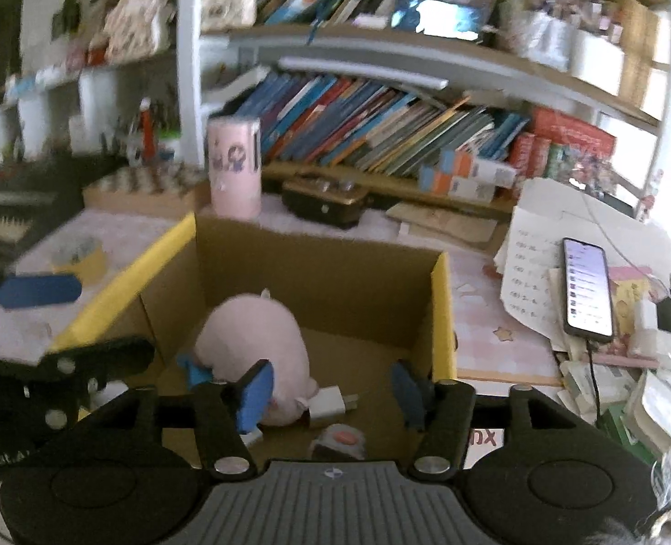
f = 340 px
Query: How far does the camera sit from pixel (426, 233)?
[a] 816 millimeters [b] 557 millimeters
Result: b
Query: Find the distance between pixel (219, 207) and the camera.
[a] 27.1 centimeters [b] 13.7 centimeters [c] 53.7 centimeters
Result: c
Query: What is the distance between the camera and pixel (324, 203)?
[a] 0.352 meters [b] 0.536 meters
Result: b
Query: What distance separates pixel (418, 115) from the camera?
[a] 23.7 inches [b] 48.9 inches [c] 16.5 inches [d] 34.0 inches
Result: a
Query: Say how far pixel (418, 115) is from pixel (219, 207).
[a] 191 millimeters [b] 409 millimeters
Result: b
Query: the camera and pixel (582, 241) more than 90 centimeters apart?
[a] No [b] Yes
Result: a
